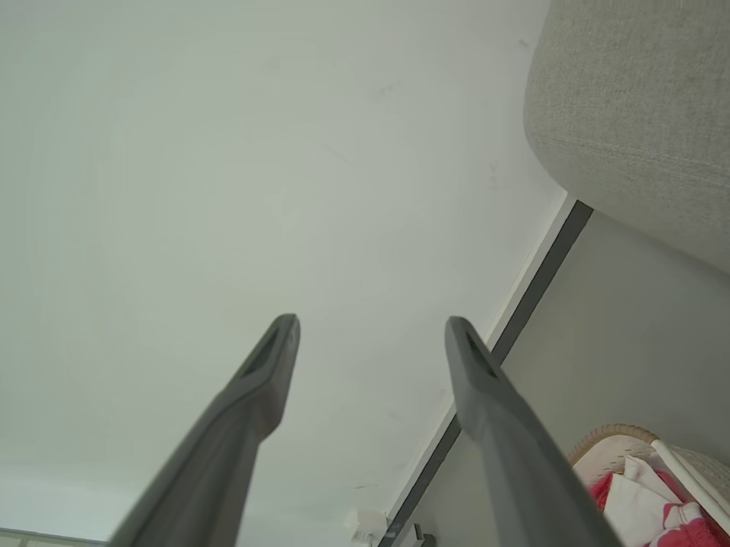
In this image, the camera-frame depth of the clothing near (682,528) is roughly 11 inches.
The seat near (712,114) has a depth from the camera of 7 inches.
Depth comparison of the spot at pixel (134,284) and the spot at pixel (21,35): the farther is the spot at pixel (134,284).
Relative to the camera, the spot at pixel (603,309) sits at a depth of 24 inches.
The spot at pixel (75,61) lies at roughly 21 inches from the camera.
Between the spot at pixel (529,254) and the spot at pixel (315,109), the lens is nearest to the spot at pixel (315,109).
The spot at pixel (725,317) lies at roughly 17 inches from the camera.
